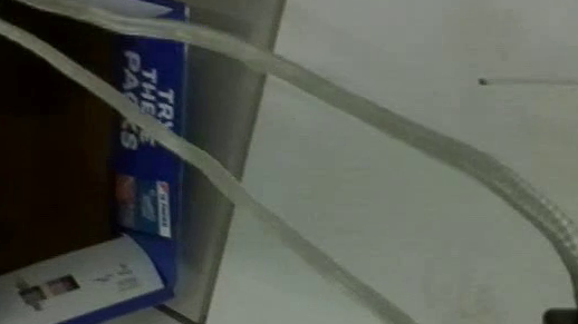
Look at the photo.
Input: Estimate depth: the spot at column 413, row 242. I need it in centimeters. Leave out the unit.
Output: 56.4
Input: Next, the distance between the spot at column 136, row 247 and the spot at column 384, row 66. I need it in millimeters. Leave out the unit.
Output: 262
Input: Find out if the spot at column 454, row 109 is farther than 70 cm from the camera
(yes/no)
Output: No
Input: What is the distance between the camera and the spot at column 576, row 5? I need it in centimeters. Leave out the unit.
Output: 49.5
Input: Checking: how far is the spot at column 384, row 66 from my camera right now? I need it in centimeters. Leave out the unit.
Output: 60.4
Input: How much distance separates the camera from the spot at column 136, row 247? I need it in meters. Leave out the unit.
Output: 0.709
